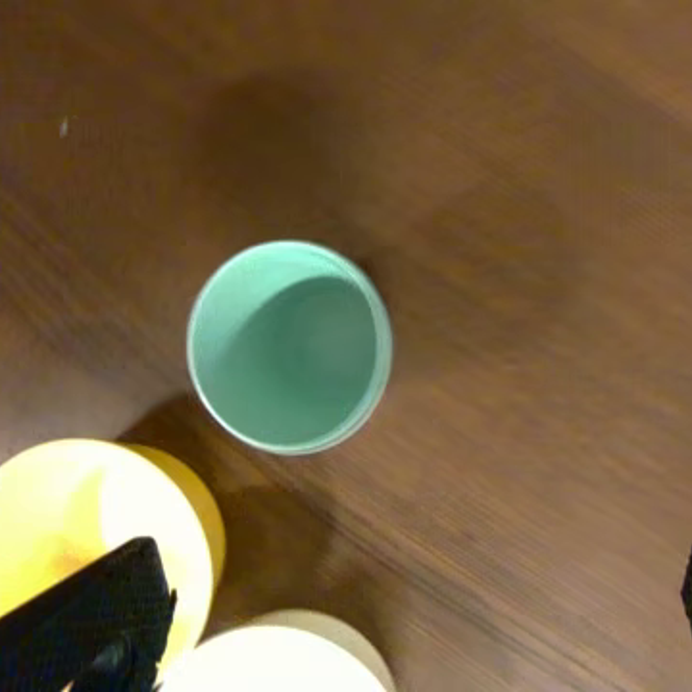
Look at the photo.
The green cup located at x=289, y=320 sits 23.4 cm from the gripper's fingertips.
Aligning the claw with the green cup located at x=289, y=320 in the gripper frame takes 7.2 cm left and 5.3 cm down.
